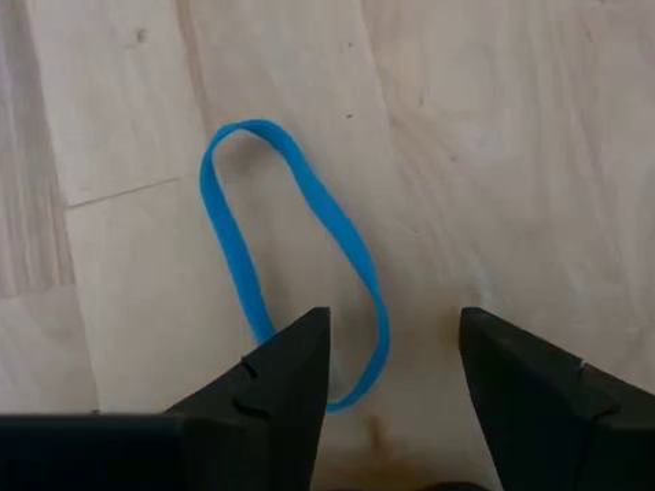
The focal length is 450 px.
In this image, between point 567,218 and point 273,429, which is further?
point 567,218

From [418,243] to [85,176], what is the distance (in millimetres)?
90

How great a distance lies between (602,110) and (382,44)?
5.5 cm

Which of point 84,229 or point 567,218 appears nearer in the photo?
point 567,218

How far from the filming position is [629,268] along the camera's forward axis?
0.318 ft

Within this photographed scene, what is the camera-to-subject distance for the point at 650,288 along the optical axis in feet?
0.315

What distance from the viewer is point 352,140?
0.110 meters

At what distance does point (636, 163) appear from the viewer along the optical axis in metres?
0.098

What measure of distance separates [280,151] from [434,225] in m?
0.043

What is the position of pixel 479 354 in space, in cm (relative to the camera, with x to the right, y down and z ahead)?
(3.2, 2.3, 9.1)

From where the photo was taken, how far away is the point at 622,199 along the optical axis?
0.098m

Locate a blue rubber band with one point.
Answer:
[269,218]

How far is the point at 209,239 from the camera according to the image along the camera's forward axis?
11.6cm

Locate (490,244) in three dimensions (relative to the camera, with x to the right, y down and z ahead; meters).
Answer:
(0.039, 0.000, 0.103)

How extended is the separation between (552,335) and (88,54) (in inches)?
5.54

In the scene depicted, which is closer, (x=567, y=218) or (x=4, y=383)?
(x=567, y=218)

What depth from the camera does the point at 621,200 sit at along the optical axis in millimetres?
98

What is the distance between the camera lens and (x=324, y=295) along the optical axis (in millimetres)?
109
